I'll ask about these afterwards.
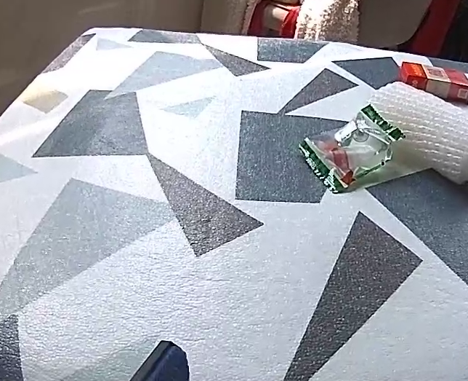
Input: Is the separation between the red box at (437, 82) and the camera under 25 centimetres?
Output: No.
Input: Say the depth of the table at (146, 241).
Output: 29.8 centimetres.
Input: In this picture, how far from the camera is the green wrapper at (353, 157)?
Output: 36.3 centimetres.
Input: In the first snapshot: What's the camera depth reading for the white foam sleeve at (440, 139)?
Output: 34.9 centimetres.
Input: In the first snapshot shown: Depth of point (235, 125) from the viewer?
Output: 42.8 centimetres.
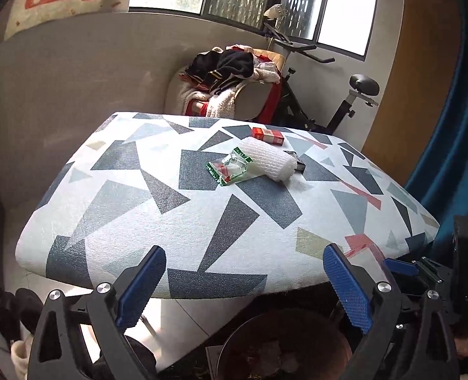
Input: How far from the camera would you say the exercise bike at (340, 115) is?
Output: 108.1 centimetres.
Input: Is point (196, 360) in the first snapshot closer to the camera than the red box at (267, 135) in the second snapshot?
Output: Yes.
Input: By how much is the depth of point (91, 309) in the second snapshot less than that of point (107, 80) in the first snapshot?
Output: 45.8 centimetres.
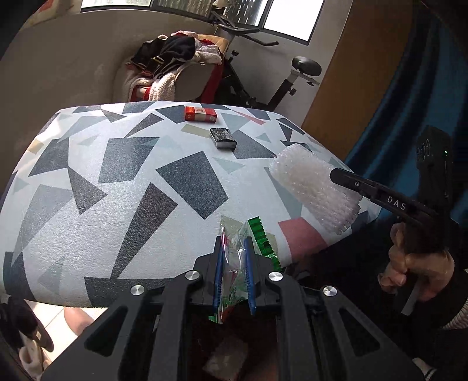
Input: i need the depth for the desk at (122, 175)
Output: 25.5 centimetres.
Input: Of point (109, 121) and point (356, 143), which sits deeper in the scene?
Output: Point (356, 143).
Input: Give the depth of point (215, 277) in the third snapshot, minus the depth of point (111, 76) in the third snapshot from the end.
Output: -43.6 centimetres.
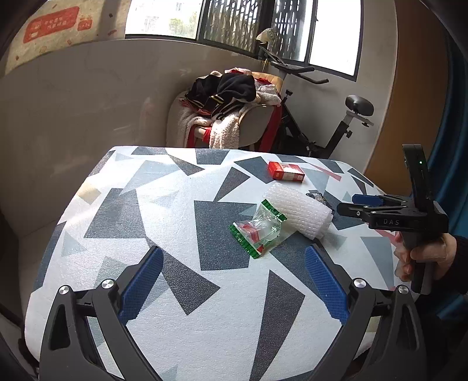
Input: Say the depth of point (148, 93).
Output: 88.1 centimetres.
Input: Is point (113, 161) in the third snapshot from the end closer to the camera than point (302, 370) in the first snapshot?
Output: No.
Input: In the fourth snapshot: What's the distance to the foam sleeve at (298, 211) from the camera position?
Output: 28.6 centimetres.
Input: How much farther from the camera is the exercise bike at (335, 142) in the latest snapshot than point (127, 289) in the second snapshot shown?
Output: 94.7 centimetres.
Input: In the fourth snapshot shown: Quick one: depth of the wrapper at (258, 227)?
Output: 27.9 centimetres.
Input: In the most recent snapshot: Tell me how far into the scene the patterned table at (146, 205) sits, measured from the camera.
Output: 29.7 centimetres.
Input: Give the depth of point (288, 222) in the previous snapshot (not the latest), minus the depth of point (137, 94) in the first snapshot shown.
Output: -19.8 centimetres.
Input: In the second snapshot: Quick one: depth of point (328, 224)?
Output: 32.0 centimetres.
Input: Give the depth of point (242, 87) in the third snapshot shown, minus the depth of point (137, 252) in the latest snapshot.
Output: 92.7 centimetres.
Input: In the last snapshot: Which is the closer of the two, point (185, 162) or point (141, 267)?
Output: Point (141, 267).
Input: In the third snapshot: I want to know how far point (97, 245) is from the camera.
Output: 16.7 centimetres.
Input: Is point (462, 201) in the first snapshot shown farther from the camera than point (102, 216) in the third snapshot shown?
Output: Yes.
